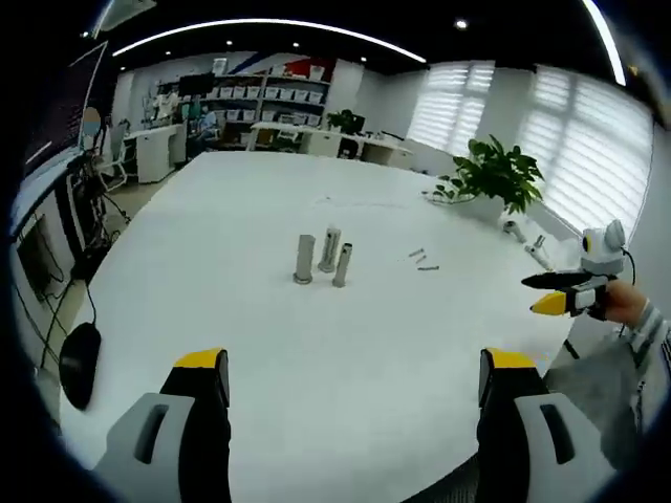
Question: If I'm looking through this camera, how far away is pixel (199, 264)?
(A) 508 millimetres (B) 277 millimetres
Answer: B

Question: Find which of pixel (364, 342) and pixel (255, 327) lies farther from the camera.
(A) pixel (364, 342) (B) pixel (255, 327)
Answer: A

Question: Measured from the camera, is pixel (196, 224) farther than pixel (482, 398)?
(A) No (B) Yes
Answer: B

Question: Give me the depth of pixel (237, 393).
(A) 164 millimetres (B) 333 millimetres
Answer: A

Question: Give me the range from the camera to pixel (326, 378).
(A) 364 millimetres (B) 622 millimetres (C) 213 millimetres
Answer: C

